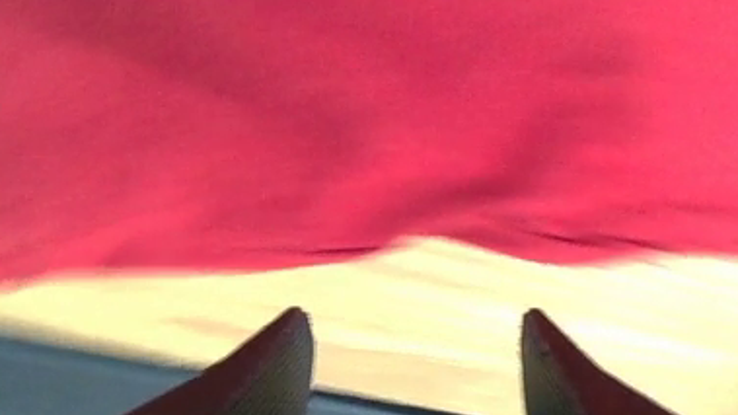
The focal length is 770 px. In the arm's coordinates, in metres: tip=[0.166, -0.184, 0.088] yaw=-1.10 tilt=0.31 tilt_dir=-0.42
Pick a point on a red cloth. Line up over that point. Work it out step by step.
Red cloth: at (158, 10)
Going straight down, the gripper lands at: (356, 146)
Error right in the picture ≈ -0.042 m
Error up in the picture ≈ 0.041 m
Picture right, in the arm's axes = (cos(yaw), sin(yaw)) = (cos(-1.10), sin(-1.10)) = (0.454, -0.891)
Picture up, in the arm's axes = (-sin(yaw), cos(yaw)) = (0.891, 0.454)
Move = error right × picture right + error up × picture up = -0.042 × (0.454, -0.891) + 0.041 × (0.891, 0.454) = (0.017, 0.056) m
Target = tip + move = (0.166, -0.184) + (0.017, 0.056) = (0.183, -0.128) m
Length of the move = √(0.017² + 0.056²) = 0.059 m
Already lined up (within 0.02 m)? 0.059 ≥ 0.02, so no
